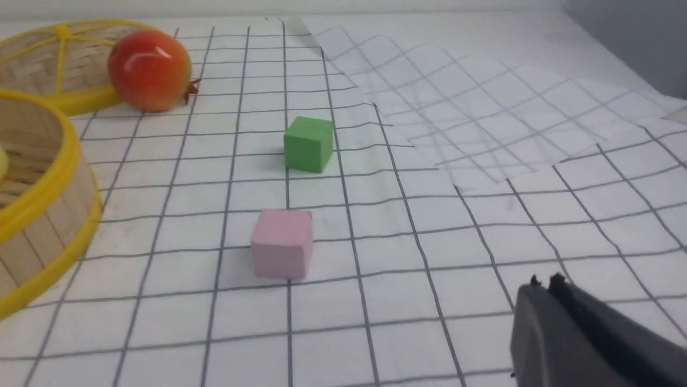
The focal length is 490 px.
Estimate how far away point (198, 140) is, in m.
0.458
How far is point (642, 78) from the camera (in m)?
0.568
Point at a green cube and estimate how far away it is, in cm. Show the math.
Pixel: (308, 136)
Endpoints: (304, 170), (311, 118)
Size in pixels = sqrt((311 - 304)**2 + (170 - 118)**2) = 52 px
Real size ~ 4.6 cm
Distance from the camera = focal length * real size / size in pixels = 490 * 4.6 / 52 = 43.3 cm
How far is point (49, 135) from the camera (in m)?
0.394
